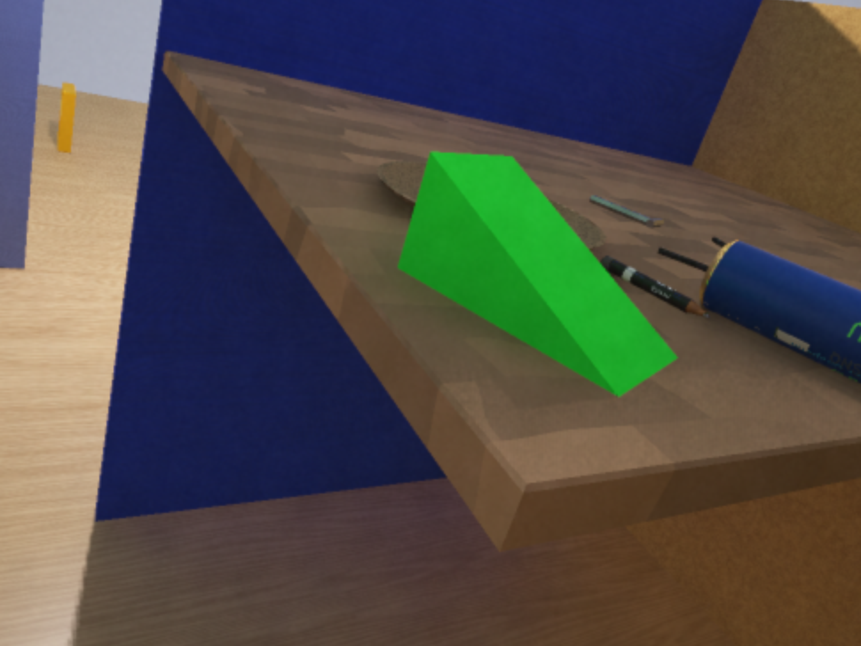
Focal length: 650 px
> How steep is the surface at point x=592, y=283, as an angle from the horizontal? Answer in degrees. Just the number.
26
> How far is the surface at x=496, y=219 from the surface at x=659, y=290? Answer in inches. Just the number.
7
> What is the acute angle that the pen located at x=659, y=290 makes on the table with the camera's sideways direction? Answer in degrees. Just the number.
49
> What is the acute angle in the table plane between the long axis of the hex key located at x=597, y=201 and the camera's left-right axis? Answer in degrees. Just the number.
40
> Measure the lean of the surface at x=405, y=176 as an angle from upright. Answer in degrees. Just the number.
65
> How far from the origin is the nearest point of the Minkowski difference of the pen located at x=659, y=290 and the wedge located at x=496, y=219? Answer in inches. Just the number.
3
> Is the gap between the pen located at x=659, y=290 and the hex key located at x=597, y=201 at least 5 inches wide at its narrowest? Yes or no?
Yes
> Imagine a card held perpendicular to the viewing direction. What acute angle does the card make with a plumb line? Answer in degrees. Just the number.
24
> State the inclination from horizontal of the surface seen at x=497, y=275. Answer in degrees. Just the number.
90
